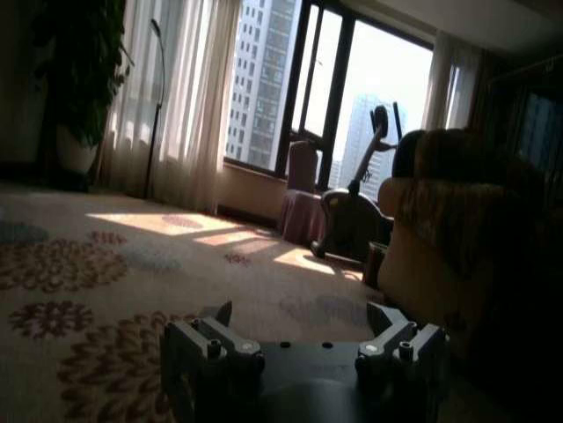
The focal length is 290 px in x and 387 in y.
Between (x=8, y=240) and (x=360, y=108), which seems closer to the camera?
(x=8, y=240)

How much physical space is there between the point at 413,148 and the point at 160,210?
2.30 m

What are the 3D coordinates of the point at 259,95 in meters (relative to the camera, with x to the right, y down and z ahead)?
(-0.334, -1.145, 3.644)

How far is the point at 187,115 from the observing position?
3.28 m

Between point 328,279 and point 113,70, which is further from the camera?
point 113,70

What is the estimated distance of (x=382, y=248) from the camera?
2244 millimetres

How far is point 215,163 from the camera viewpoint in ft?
11.06

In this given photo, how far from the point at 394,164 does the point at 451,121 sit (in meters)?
2.49

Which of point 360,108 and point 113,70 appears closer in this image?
point 113,70

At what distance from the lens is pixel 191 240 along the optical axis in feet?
7.00

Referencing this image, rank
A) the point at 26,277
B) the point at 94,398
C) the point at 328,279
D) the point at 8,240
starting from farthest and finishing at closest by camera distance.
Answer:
the point at 328,279
the point at 8,240
the point at 26,277
the point at 94,398

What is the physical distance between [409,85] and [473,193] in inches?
120.19

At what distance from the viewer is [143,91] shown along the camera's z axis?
3.21 meters

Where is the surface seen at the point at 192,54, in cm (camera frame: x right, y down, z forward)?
(-106.6, -138.3, 325.9)

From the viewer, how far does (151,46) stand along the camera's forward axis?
3.20 metres

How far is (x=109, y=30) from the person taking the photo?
2551 mm

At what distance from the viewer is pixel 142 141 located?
3.25 m

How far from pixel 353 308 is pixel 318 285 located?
29.6 centimetres

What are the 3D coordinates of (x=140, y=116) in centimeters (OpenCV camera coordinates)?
(-164.4, -83.7, 322.3)

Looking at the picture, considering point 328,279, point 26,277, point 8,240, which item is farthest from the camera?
point 328,279

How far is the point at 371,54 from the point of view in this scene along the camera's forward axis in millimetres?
3810

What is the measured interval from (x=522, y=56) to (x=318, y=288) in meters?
3.74

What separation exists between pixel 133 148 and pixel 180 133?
1.781ft
